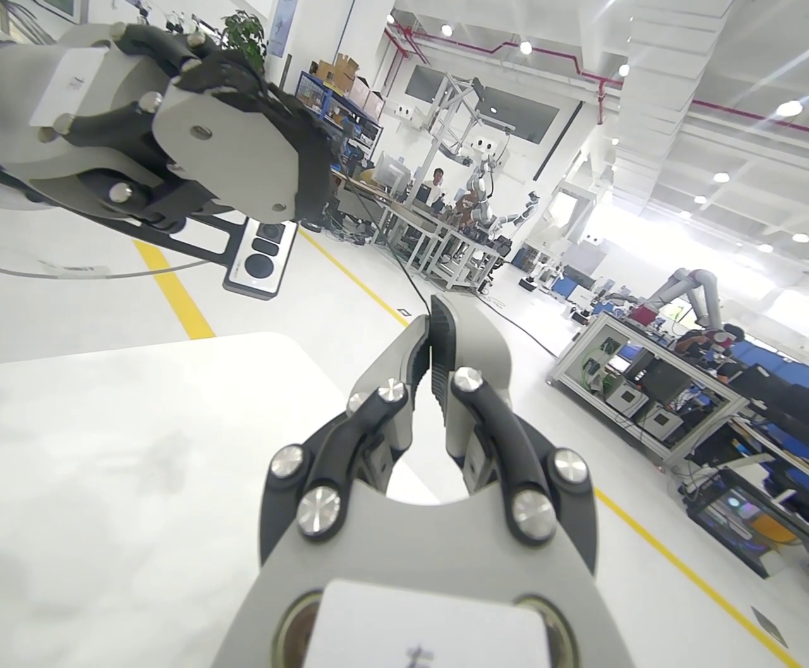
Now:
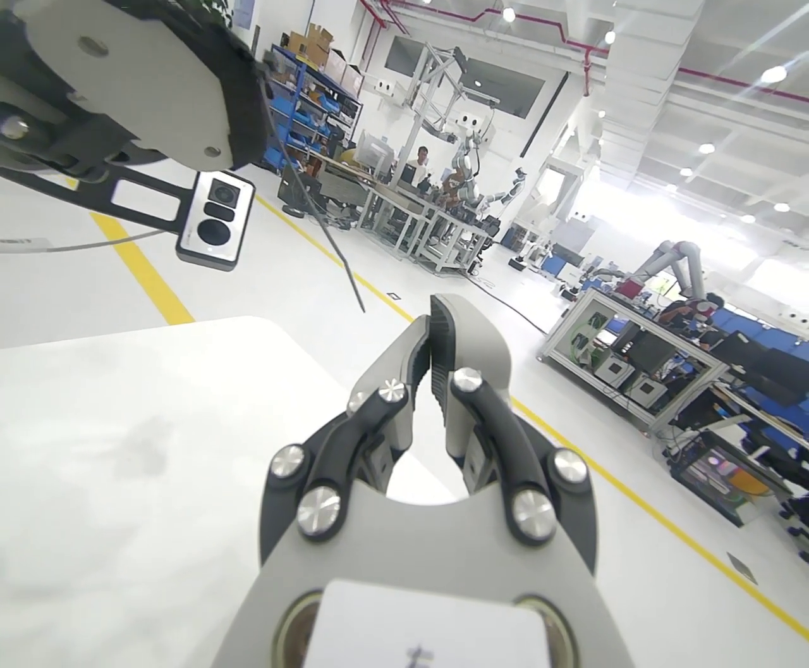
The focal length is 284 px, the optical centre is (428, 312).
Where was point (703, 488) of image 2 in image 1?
[723, 531]
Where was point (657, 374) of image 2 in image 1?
[672, 404]
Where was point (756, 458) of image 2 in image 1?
[780, 502]
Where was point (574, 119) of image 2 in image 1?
[587, 145]
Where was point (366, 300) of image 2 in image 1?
[376, 315]
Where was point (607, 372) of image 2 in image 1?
[619, 401]
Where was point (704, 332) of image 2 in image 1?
[722, 363]
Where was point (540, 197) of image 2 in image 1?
[552, 219]
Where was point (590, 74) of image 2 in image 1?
[603, 104]
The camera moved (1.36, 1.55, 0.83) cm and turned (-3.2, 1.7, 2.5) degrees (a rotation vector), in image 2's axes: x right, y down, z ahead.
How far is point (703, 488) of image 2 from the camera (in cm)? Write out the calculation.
Same point in image 1: (723, 531)
Lens distortion: small
Corrected for the turn = (723, 531) rotated by (3.2, -1.7, -2.5) degrees = (704, 489)
Parallax in x = 704 - 703 = 1 px, too small to triangulate
Depth: about 216.4 cm
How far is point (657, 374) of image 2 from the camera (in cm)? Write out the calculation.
Same point in image 1: (672, 404)
Lens distortion: small
Corrected for the turn = (672, 404) rotated by (3.2, -1.7, -2.5) degrees = (657, 375)
Parallax in y = 375 - 374 = 1 px, too small to triangulate
Depth: about 275.4 cm
